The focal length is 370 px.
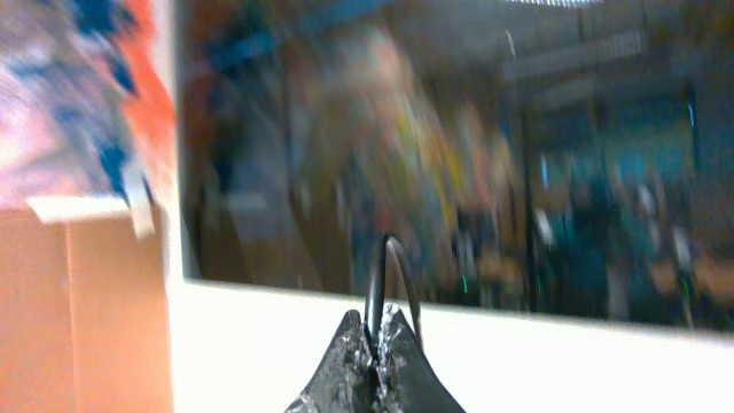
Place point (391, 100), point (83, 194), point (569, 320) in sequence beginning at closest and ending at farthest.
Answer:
point (569, 320)
point (391, 100)
point (83, 194)

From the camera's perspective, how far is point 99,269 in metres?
0.839

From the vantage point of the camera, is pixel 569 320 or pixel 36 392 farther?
pixel 36 392

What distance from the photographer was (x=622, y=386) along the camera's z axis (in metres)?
0.478

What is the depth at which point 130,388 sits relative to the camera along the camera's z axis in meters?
0.913

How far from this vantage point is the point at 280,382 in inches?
32.28

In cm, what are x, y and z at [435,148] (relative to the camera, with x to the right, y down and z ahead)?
(10.6, -8.3, 55.2)

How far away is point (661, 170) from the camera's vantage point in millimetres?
418

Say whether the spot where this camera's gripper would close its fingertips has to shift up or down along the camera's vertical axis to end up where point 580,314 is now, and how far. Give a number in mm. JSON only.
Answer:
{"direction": "down", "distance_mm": 109}

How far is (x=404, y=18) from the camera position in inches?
21.85

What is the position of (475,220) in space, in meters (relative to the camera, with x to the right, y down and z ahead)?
(0.160, 0.023, 0.533)

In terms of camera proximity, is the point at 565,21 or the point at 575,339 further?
the point at 575,339

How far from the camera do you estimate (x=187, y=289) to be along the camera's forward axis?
95.2 cm

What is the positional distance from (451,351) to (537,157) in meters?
0.327

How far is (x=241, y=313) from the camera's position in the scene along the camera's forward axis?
0.859m

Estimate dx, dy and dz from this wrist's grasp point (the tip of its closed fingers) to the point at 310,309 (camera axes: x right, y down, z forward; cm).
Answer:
(-10.8, 17.8, 66.2)

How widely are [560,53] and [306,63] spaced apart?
40.0 cm

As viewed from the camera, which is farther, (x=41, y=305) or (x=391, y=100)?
(x=41, y=305)

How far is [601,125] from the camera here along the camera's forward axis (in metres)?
0.442

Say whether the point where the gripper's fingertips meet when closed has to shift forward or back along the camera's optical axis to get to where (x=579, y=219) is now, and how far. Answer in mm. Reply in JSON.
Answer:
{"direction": "forward", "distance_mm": 371}

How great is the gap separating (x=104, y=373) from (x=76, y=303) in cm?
18.9

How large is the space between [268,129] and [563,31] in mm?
505

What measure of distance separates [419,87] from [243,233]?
46.6 centimetres

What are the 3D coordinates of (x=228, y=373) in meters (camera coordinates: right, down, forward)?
(-0.330, 0.413, 0.906)

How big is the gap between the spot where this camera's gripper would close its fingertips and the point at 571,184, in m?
0.458

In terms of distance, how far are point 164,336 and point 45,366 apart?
0.249 m

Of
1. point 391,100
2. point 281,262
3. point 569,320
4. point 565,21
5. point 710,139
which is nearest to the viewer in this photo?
point 710,139
